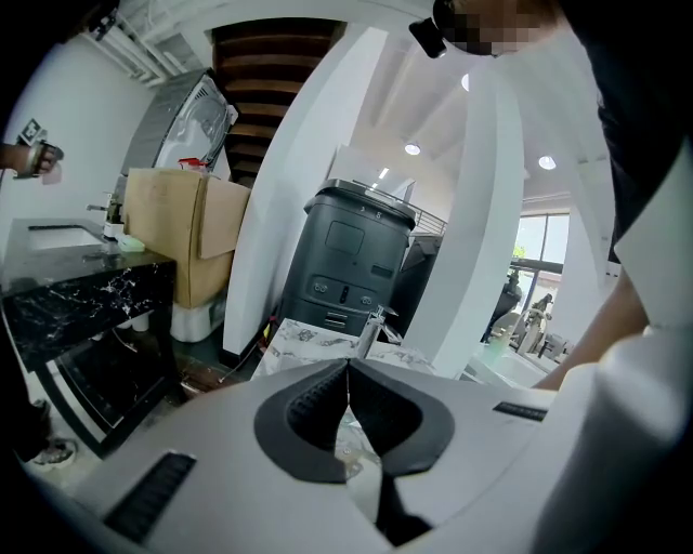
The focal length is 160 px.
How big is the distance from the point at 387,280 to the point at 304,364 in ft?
1.844

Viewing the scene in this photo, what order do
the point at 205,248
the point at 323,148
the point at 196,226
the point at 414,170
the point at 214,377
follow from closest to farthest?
the point at 196,226 < the point at 205,248 < the point at 214,377 < the point at 323,148 < the point at 414,170

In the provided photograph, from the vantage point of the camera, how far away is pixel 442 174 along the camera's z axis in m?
3.905

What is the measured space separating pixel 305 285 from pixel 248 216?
1.248ft

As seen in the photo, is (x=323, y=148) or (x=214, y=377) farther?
(x=323, y=148)

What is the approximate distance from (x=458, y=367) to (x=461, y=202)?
0.702 meters

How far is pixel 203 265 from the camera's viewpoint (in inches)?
18.12

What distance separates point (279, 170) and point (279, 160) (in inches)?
1.73

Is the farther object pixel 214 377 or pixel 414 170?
pixel 414 170

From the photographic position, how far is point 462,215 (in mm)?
577

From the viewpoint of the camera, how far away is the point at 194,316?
2.250 feet

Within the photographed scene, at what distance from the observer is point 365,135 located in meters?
3.629

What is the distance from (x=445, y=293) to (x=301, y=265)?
0.626m

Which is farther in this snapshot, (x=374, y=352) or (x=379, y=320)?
(x=374, y=352)

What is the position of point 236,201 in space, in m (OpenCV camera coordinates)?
(-0.399, -0.284, 0.503)

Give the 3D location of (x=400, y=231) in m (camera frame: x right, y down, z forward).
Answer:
(0.265, -0.236, 0.762)

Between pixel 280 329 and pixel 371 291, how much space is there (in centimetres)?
49.8

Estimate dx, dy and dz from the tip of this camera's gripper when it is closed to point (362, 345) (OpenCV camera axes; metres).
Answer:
(0.034, 0.118, 0.292)

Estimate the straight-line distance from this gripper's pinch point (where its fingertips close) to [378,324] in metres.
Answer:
0.289

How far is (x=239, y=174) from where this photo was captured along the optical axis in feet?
6.221

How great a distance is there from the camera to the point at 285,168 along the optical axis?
0.582m

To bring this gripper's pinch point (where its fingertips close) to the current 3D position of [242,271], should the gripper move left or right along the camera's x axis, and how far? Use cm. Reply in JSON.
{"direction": "left", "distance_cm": 43.9}

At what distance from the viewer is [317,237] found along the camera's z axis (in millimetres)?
711

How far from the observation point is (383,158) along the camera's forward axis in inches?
150.72

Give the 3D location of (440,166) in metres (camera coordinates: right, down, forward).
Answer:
(2.757, -3.316, 3.845)

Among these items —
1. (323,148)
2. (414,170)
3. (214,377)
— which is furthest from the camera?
(414,170)

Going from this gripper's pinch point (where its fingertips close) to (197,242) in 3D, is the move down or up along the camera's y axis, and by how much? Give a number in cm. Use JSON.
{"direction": "up", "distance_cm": 16.6}
